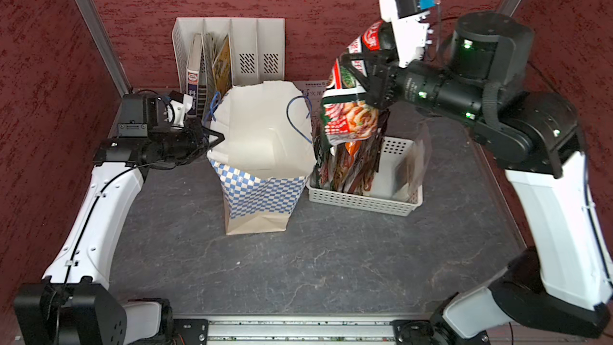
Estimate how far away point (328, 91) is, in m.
0.529
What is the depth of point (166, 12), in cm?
104.0
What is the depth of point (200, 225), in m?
0.921
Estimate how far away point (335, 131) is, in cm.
59.3
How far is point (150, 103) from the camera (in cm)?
62.3
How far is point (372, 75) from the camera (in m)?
0.485
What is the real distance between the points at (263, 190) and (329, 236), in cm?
28.4
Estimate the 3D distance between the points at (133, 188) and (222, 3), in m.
0.663
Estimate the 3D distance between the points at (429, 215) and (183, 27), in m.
0.892
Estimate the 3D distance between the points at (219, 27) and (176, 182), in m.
0.477
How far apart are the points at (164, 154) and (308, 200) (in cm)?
45.3
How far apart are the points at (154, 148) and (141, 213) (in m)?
0.429
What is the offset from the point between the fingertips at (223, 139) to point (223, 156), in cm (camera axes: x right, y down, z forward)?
0.3, 3.7, -2.1
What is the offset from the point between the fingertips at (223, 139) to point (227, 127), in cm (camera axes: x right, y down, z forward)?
0.3, -2.4, 3.8
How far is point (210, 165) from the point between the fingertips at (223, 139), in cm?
7.6
